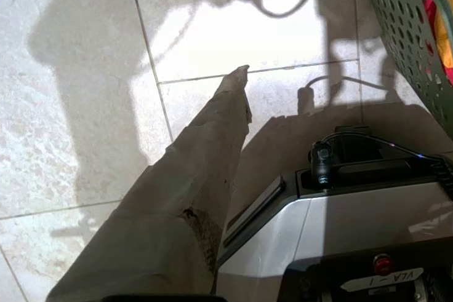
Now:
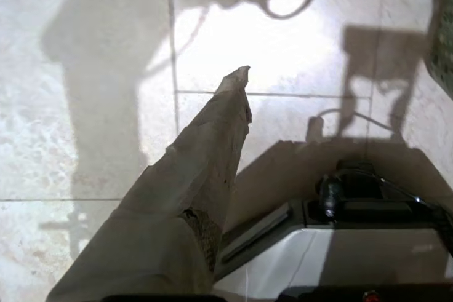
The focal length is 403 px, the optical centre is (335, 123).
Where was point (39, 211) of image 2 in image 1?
[50, 222]
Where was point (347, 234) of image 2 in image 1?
[344, 198]
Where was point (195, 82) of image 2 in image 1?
[176, 72]
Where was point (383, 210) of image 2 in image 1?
[378, 169]
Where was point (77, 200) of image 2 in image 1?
[84, 206]
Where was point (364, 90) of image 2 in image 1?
[350, 53]
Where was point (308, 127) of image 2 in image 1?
[299, 99]
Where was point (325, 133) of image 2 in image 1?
[317, 102]
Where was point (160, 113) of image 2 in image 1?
[147, 108]
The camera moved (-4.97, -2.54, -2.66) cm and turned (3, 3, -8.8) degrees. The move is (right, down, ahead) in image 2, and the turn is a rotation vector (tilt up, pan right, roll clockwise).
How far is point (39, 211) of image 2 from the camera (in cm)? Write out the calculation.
In image 1: (50, 222)
Lens distortion: small
Without the rotation = (50, 222) rotated by (-3, -3, 8.8) degrees = (-1, 200)
Disparity in x = -1 − 39 = -40 px
Pixels from centre = -1 − 335 = -336 px
Depth = (focal length × move right − pixels from centre × move ahead) / disparity = (403 × (-4.97) − (-336) × (-2.66)) / (-40) = (-2002.91 − 893.76) / (-40) = -2896.67 / (-40) = 72.4 cm
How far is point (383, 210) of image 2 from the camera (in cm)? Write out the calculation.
In image 1: (378, 169)
Lens distortion: small
Without the rotation = (378, 169) rotated by (-3, -3, 8.8) degrees = (348, 195)
Disparity in x = 348 − 383 = -35 px
Pixels from centre = 348 − 335 = 13 px
Depth = (focal length × move right − pixels from centre × move ahead) / disparity = (403 × (-4.97) − 13 × (-2.66)) / (-35) = (-2002.91 − (-34.58)) / (-35) = -1968.33 / (-35) = 56.2 cm
